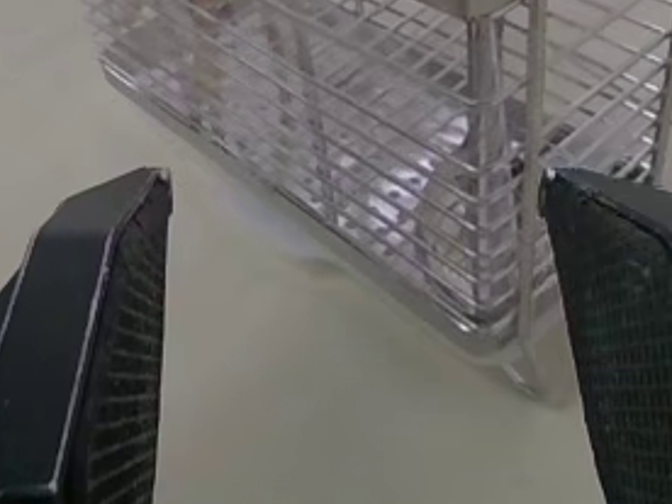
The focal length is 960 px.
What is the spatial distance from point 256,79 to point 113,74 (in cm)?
9.6

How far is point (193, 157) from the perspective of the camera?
0.363 m

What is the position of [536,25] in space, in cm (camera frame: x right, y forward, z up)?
(4.2, 20.2, 4.7)

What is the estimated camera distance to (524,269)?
265 mm

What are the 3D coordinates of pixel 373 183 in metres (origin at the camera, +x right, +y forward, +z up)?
(0.011, 0.304, 0.022)

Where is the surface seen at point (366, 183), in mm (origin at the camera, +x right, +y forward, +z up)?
(8, 277, 20)

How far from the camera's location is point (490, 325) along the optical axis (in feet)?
0.937

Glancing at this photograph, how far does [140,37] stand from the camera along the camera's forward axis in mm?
338

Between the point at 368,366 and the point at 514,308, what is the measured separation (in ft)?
0.151

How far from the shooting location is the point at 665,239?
79mm

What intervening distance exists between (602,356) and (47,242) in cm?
5.0

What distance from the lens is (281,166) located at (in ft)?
1.080

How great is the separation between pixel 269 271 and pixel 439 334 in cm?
6.1

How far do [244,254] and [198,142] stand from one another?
58mm

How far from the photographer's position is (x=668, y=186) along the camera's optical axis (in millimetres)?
327

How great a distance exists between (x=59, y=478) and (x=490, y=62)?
0.549 ft

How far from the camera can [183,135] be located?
1.205ft

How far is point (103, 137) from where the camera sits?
0.378m
